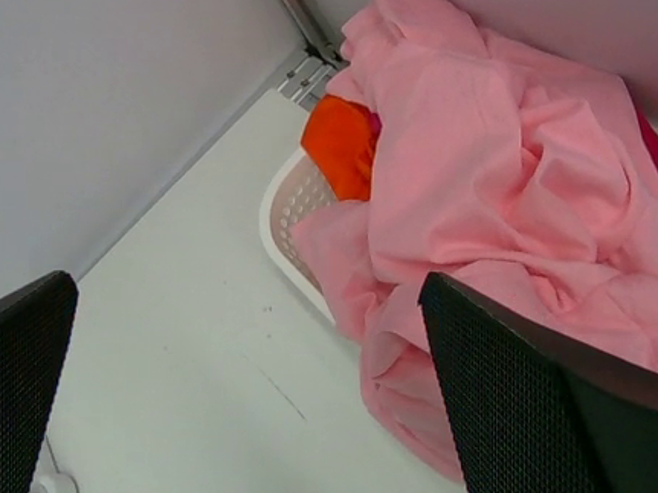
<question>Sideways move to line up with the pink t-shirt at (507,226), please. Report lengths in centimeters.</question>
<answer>right: 13.1 centimetres</answer>
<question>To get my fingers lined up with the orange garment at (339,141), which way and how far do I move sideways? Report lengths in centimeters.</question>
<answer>right: 7.4 centimetres</answer>
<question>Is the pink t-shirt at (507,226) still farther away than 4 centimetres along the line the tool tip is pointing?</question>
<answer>yep</answer>
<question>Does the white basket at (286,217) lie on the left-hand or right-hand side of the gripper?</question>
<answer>right</answer>
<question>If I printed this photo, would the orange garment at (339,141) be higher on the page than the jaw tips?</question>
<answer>yep</answer>
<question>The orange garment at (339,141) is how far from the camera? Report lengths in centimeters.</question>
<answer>51.1 centimetres</answer>
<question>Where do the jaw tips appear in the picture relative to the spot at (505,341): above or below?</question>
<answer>above</answer>
